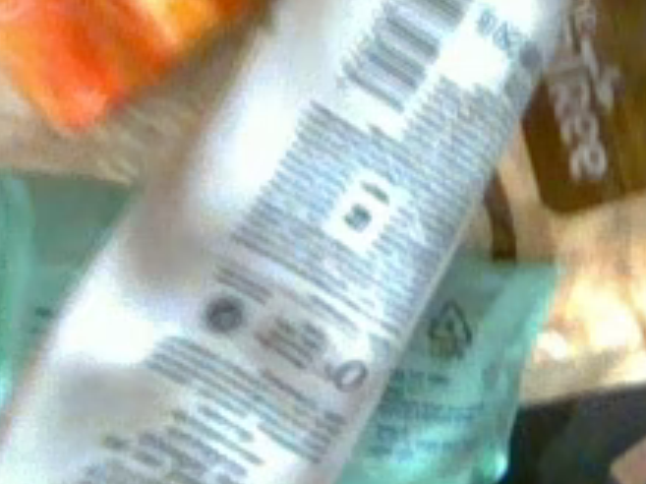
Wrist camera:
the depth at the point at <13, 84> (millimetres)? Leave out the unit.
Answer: 211
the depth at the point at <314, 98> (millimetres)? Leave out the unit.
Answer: 165
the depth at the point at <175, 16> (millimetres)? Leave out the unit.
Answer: 185
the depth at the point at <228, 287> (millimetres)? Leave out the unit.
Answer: 169
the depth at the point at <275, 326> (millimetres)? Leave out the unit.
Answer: 172
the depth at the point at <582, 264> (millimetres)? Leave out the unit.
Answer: 222
